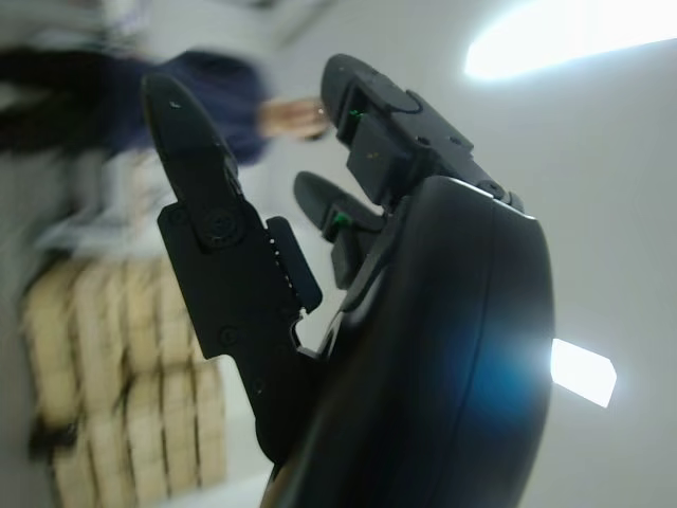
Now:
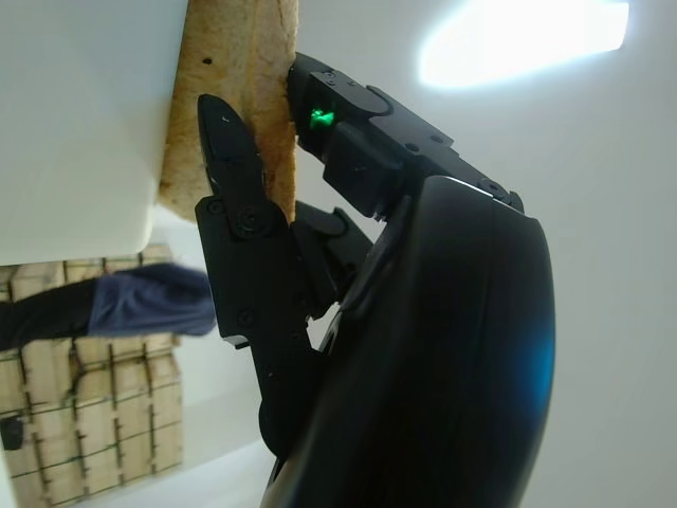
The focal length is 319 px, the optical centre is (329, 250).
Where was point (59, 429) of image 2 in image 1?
[110, 438]
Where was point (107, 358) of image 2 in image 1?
[156, 369]
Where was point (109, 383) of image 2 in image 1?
[157, 394]
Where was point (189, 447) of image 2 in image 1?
[233, 461]
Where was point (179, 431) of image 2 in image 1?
[223, 444]
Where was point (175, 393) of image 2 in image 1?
[218, 405]
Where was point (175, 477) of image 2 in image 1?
[219, 492]
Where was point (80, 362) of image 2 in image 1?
[131, 372]
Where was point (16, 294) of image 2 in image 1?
[71, 308]
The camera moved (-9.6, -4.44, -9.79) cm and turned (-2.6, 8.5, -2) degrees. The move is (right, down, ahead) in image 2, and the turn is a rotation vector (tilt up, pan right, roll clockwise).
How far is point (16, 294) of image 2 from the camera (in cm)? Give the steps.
In image 1: (71, 308)
Lens distortion: too large to triangulate
Depth by eye: about 217.9 cm
